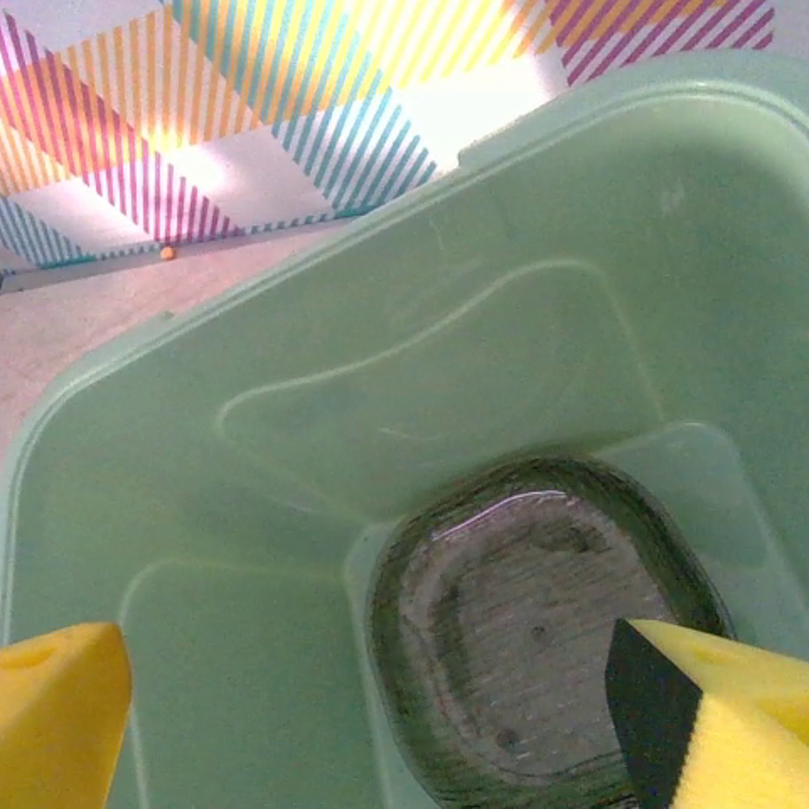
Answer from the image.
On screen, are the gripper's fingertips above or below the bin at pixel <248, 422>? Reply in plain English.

In the picture, the gripper's fingertips are below the bin at pixel <248, 422>.

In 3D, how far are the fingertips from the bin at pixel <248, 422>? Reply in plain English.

Around 17.2 centimetres, I'd say.

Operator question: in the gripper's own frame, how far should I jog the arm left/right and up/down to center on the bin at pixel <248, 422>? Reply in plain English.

The in-plane displacement from the gripper axis to the bin at pixel <248, 422> amounts to 4.5 centimetres left and 4.6 centimetres down.

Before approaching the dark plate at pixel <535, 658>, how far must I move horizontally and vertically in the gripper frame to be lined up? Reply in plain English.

It's 7.5 centimetres right and 15.2 centimetres down in the gripper's frame.

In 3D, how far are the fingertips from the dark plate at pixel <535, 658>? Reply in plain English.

Around 22.1 centimetres, I'd say.

